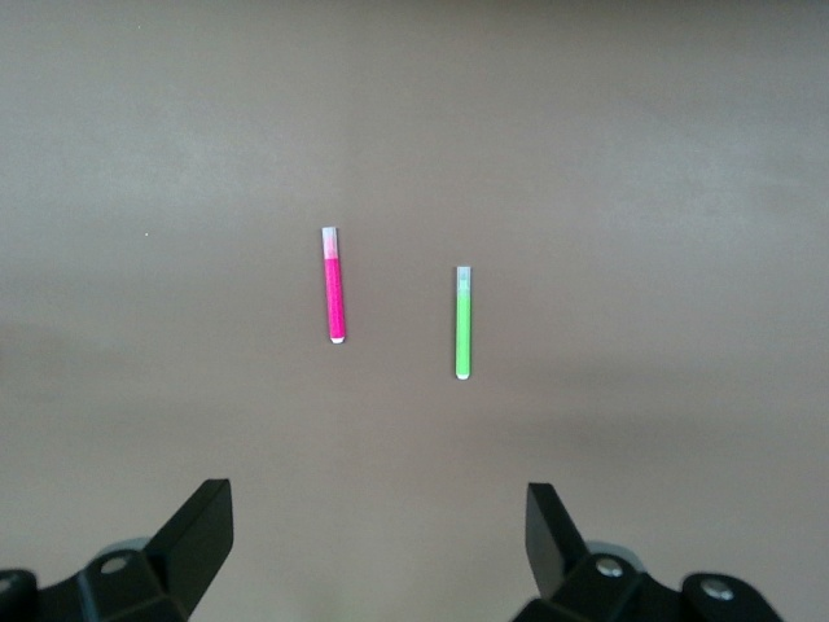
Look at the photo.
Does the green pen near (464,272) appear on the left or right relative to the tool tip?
right
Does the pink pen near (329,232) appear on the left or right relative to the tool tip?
left
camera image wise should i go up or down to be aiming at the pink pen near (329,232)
up
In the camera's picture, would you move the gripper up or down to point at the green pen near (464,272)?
up
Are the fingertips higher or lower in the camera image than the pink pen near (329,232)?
lower
